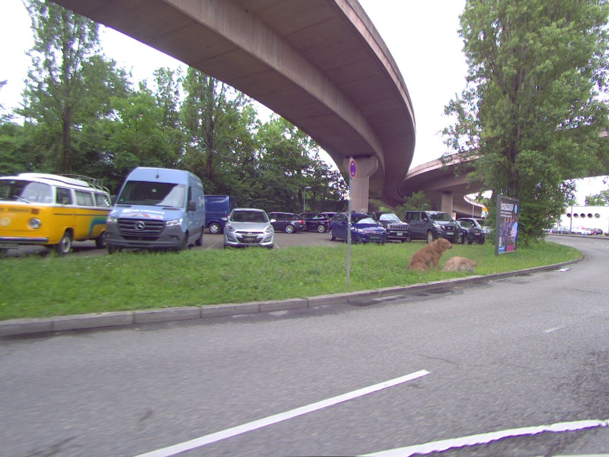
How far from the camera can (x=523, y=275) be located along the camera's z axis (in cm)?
1217

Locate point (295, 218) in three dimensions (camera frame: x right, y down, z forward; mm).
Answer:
(-621, -715, 26846)

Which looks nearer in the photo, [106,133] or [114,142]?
[114,142]

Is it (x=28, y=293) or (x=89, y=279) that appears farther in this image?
(x=89, y=279)

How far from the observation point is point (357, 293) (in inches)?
327

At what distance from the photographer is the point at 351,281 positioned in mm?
8917

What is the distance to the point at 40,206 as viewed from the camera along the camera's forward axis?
9.19 meters

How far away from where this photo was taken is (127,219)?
9899 millimetres

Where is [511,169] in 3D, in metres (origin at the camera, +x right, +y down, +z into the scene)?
(13.48, -3.70, 23.49)

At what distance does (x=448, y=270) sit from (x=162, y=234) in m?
8.35

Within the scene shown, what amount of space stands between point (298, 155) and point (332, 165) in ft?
33.2

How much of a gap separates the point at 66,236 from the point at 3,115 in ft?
103

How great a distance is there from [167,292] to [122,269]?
1446mm

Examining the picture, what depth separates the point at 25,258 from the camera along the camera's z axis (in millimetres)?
8212

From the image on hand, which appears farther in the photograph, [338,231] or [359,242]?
[338,231]

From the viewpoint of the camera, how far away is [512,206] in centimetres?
1950

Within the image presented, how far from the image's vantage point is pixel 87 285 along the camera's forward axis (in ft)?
22.8

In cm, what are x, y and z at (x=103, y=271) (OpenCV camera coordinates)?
(-398, 82, 776)

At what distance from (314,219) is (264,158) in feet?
54.6

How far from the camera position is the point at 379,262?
11.4 metres

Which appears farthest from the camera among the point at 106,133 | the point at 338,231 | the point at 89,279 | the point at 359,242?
the point at 106,133

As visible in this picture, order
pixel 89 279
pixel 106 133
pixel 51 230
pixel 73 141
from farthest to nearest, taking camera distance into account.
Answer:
pixel 106 133
pixel 73 141
pixel 51 230
pixel 89 279

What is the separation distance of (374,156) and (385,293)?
1376 inches
